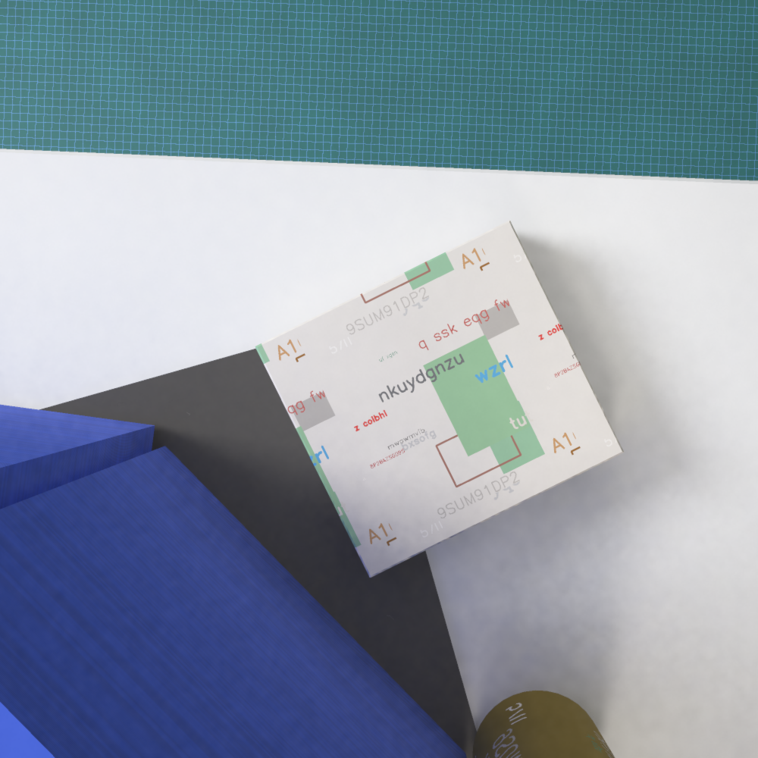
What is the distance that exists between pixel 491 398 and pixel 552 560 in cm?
9.0

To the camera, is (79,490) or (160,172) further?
(160,172)

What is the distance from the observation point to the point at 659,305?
1.529ft

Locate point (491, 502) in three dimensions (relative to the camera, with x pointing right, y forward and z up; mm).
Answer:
(49, 435, -54)

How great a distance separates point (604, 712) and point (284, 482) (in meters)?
0.19

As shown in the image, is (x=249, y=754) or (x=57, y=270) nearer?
(x=249, y=754)

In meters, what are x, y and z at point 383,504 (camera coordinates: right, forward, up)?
(0.002, 0.435, -0.055)

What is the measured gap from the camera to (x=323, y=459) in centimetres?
43.5

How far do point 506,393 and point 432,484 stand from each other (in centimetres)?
5.2

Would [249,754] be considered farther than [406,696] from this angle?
No

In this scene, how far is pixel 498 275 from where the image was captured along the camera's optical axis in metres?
0.43

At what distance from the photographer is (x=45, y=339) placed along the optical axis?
0.47 meters

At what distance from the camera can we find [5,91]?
130.3 centimetres

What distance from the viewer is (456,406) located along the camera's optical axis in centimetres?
43.5

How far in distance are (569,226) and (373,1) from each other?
0.94m

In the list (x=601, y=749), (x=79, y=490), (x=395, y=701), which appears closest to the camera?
(x=79, y=490)

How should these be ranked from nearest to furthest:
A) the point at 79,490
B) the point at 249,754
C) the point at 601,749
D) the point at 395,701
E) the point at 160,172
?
1. the point at 249,754
2. the point at 79,490
3. the point at 601,749
4. the point at 395,701
5. the point at 160,172

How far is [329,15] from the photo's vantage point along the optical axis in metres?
1.30

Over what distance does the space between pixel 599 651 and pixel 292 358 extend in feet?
0.66

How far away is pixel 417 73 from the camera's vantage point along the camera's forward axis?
130.3 centimetres

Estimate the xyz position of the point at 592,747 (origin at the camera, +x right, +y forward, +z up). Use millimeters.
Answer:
(86, 399, -148)

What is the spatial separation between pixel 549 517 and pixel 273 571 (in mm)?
132

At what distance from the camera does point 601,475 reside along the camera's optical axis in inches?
18.40
